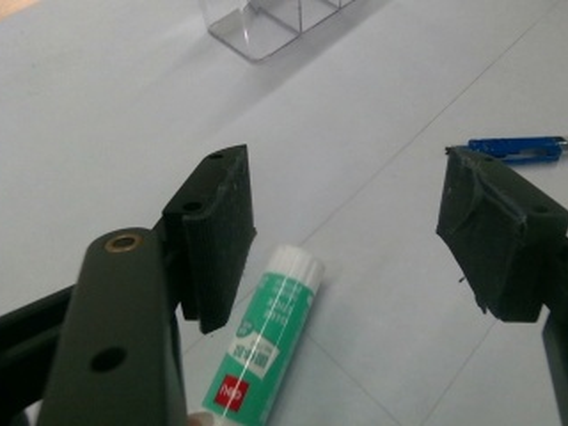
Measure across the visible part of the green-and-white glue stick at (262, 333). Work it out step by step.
Physical span ≈ 2.4 cm
Opposite edges: (240, 324), (296, 347)
Span in the image = √((296 - 240)² + (347 - 324)²) = 61 px
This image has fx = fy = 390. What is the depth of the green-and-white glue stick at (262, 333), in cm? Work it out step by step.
Distance from the camera = focal length × physical span / span in the image = 390 × 2.4 / 61 = 15.3 cm
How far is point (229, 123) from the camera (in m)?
0.236
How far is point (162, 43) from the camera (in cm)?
27.4
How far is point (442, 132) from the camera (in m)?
0.231
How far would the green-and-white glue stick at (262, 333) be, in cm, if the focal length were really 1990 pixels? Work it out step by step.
Distance from the camera = focal length × physical span / span in the image = 1990 × 2.4 / 61 = 78.3 cm
